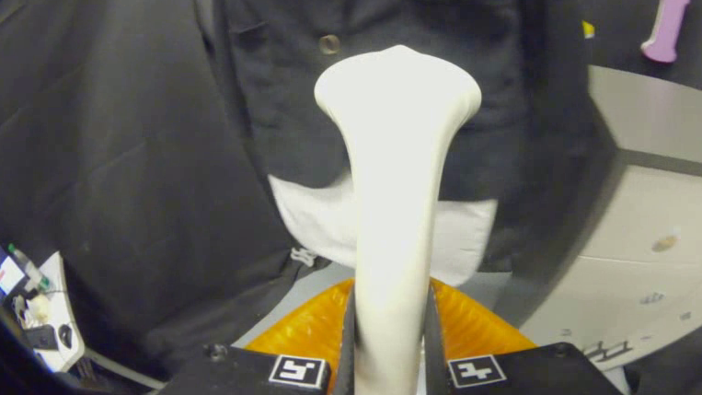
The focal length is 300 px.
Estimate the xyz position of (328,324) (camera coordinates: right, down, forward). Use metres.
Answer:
(-0.010, 0.057, 0.106)

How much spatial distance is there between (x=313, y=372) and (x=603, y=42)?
83.5 centimetres

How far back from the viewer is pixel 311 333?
3.89 inches

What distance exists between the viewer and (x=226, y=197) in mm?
1130

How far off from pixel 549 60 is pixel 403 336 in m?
0.281

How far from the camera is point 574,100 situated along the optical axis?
0.657ft

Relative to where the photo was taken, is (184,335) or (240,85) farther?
(184,335)

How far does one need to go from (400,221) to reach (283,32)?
0.286m

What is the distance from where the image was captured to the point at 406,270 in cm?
12.4

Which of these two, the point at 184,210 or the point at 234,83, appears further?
the point at 184,210

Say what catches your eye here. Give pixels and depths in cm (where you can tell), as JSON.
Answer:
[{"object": "round button", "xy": [328, 44], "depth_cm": 26.2}, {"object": "garment steamer", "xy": [394, 196], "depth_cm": 13.4}, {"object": "dark shirt", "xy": [396, 12], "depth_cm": 21.3}, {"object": "small white stand", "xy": [51, 316]}, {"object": "white undershirt", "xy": [460, 238], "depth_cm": 32.0}, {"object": "pale cabinet", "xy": [681, 196]}]

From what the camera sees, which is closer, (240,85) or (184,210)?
(240,85)

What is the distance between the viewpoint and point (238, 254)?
1.278 m

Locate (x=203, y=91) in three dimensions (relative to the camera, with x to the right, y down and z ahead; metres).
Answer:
(-0.532, -0.397, 0.881)

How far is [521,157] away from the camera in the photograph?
0.844 feet

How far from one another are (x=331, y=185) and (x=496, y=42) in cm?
25.7

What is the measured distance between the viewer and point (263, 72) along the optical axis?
32.6 cm

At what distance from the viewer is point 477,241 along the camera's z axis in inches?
12.43
